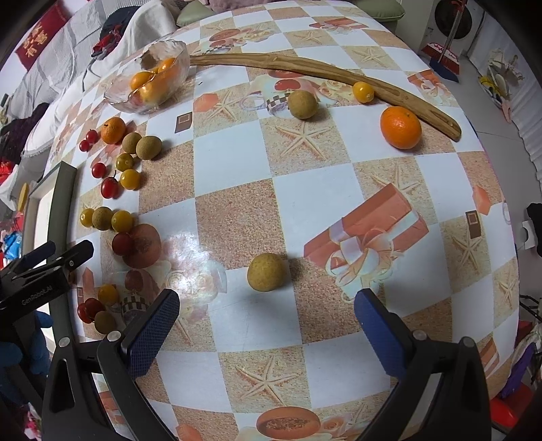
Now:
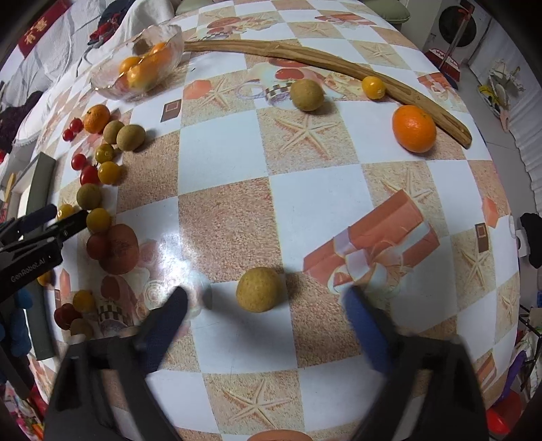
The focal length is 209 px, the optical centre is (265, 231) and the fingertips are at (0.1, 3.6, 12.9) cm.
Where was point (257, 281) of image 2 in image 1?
[264, 263]
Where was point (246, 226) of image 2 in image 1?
[255, 220]
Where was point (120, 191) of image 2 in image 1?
[141, 195]
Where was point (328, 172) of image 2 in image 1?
[323, 171]
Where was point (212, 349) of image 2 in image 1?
[227, 329]
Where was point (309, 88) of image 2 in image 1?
[303, 99]
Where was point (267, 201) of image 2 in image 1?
[271, 199]
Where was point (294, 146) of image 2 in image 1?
[293, 150]
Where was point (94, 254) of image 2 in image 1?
[118, 251]
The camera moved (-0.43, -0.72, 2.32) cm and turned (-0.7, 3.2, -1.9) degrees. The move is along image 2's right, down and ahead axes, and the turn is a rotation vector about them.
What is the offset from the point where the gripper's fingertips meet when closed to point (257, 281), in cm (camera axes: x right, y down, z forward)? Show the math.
In image 1: (264, 263)
Lens distortion: small
With the camera's turn undone = (264, 263) rotated by (0.7, -3.2, 1.9) degrees = (251, 260)
Parallax in y = 260 - 281 = -21 px
Pixels from centre = 260 - 231 = 29 px
Depth = (focal length · move down - pixels from centre · move ahead) / parallax = (209 · (-0.72) - 29 · 2.32) / (-21) = (-150.48 - 67.28) / (-21) = -217.76 / (-21) = 10.4 cm
Right of the camera = (x - centre x) · depth / focal length = (257 - 265) · 10.4 / 209 = -0.4 cm
Down from the camera = (y - centre y) · depth / focal length = (281 - 231) · 10.4 / 209 = 2.5 cm
Offset = (right, down, depth) - fingertips = (-0.4, 2.5, 10.4) - (0.1, 3.6, 12.9) = (-0.5, -1.1, -2.5) cm
Between the fingers? maybe
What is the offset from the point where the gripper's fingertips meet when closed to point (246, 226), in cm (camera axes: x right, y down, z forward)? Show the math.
In image 1: (255, 220)
Lens distortion: small
With the camera's turn undone = (255, 220) rotated by (0.7, -3.2, 1.9) degrees = (244, 217)
Parallax in y = 217 - 226 = -9 px, too small to triangulate
Estimated depth ≈ 13.1 cm
Right of the camera = (x - centre x) · depth / focal length = (246 - 265) · 13.1 / 209 = -1.2 cm
Down from the camera = (y - centre y) · depth / focal length = (226 - 231) · 13.1 / 209 = -0.3 cm
Offset = (right, down, depth) - fingertips = (-1.2, -0.3, 13.1) - (0.1, 3.6, 12.9) = (-1.3, -3.9, 0.2) cm
Between the fingers? no
